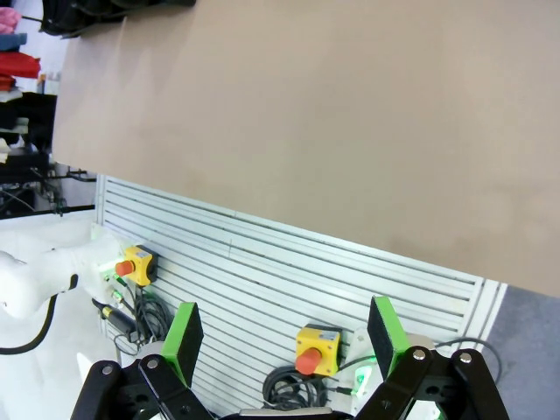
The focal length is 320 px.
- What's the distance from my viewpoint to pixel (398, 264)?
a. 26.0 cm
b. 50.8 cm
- b
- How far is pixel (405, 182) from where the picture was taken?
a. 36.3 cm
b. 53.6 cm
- a
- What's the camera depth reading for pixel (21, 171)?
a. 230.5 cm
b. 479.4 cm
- a
